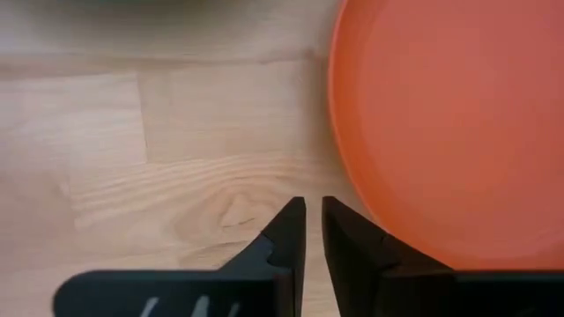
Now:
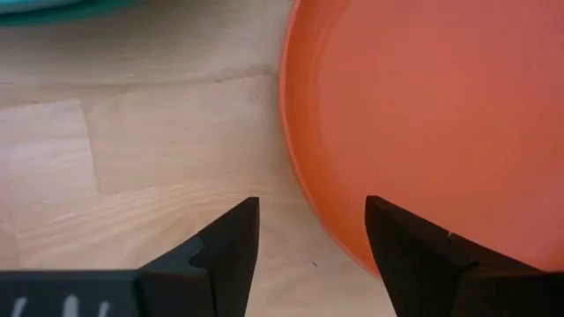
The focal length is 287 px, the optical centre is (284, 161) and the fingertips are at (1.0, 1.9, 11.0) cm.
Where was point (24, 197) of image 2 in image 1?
[79, 162]
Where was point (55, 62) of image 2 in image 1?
[114, 37]
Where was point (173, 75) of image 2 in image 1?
[221, 54]
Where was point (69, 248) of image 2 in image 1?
[116, 213]
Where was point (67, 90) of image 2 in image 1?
[124, 63]
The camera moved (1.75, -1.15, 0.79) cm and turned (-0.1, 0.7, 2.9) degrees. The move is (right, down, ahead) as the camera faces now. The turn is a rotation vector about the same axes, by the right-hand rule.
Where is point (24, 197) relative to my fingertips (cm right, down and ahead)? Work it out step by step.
Same point in image 1: (79, 162)
Lens distortion: small
Corrected for the turn = (79, 162) rotated by (0.1, -0.7, -2.9) degrees = (74, 172)
Parallax in x = 74 - 24 = 50 px
Pixels from centre = 74 - 284 = -210 px
Depth = (focal length * move right - pixels from centre * move ahead) / parallax = (287 * 1.75 - (-210) * 0.79) / 50 = (502.25 - (-165.9)) / 50 = 668.15 / 50 = 13.4 cm
Right of the camera ≈ -12.3 cm
Down from the camera ≈ 1.7 cm
From the fingertips = (right, down, depth) - fingertips = (-12.3, 1.7, 13.4) - (1.0, 1.9, 11.0) = (-13.3, -0.2, 2.4) cm
Between the fingers? no
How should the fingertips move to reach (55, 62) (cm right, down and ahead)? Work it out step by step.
Same point in image 1: (114, 37)
Lens distortion: small
Corrected for the turn = (114, 37) rotated by (0.1, -0.7, -2.9) degrees = (103, 44)
Parallax in x = 103 - 55 = 48 px
Pixels from centre = 103 - 284 = -181 px
Depth = (focal length * move right - pixels from centre * move ahead) / parallax = (287 * 1.75 - (-181) * 0.79) / 48 = (502.25 - (-142.99)) / 48 = 645.24 / 48 = 13.4 cm
Right of the camera ≈ -10.9 cm
Down from the camera ≈ -4.7 cm
From the fingertips = (right, down, depth) - fingertips = (-10.9, -4.7, 13.4) - (1.0, 1.9, 11.0) = (-11.9, -6.6, 2.4) cm
Between the fingers? no
